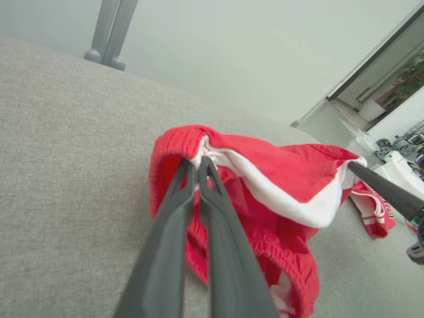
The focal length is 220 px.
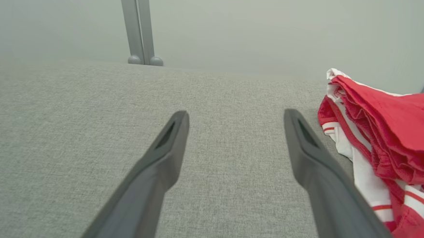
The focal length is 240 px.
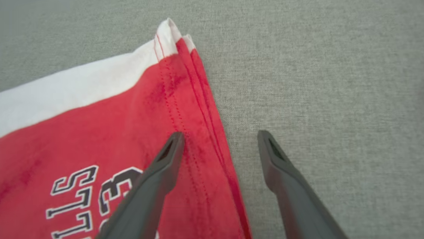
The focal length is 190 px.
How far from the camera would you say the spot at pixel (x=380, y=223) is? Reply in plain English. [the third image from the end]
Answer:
About 38.1 cm from the camera.
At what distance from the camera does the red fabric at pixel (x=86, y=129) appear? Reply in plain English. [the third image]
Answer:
It's roughly 11.8 cm from the lens.
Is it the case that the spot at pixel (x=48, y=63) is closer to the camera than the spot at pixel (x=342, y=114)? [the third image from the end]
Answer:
Yes
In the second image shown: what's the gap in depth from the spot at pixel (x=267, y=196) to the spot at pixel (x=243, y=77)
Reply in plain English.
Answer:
Approximately 19.8 cm.
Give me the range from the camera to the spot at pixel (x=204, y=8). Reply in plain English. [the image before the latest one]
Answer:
I'd say 64.6 cm.
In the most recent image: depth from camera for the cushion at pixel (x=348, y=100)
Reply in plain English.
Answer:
Approximately 11.1 cm.
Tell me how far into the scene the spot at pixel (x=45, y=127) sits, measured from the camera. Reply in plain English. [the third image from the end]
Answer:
It's 16.6 cm away.
